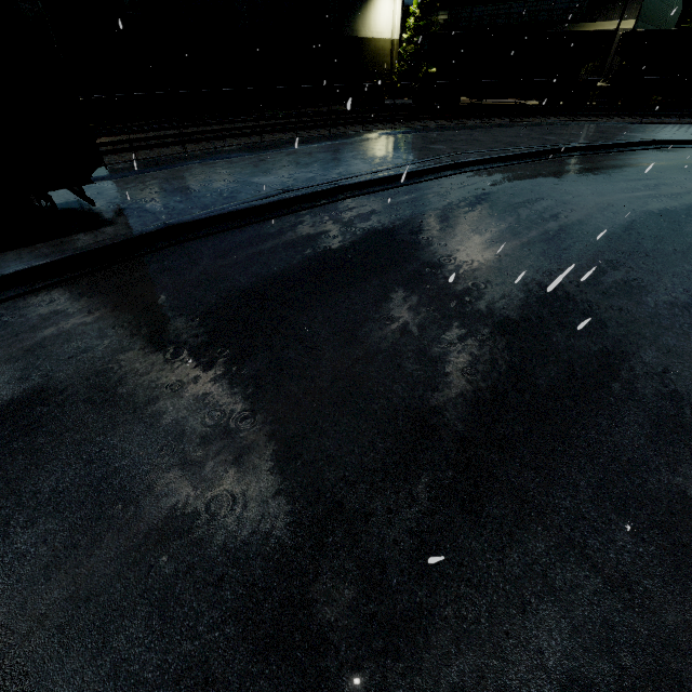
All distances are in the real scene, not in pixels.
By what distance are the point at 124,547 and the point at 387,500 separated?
7.13 ft

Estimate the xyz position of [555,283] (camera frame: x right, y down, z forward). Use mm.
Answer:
(1124, -334, 1858)

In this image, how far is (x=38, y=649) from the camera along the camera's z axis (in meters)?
2.29

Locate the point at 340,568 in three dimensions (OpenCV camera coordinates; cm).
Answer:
(-5, 170, 264)

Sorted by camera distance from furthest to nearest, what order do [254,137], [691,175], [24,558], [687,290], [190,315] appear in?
[254,137] → [691,175] → [687,290] → [190,315] → [24,558]

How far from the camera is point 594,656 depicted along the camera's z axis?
88.0 inches

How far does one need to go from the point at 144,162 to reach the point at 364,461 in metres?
15.3

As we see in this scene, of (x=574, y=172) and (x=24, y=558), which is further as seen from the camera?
(x=574, y=172)

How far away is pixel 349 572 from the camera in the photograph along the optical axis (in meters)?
2.62

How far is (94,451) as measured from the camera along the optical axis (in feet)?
11.4

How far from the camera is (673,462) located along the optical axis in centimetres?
331

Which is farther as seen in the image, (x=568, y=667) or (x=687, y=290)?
(x=687, y=290)

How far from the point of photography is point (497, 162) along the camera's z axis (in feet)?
42.9

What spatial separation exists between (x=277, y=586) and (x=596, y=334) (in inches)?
198

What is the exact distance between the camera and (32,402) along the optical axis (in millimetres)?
3986

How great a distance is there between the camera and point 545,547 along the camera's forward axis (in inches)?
108

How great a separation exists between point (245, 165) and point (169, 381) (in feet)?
34.4

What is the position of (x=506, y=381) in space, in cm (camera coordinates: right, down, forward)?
(194, 42, 418)

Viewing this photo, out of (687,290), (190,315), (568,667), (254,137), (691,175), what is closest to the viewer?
(568,667)

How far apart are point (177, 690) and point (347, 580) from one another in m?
1.20

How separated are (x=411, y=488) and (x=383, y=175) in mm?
10161

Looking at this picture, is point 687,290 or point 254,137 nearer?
point 687,290

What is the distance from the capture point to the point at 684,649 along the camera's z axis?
226 centimetres
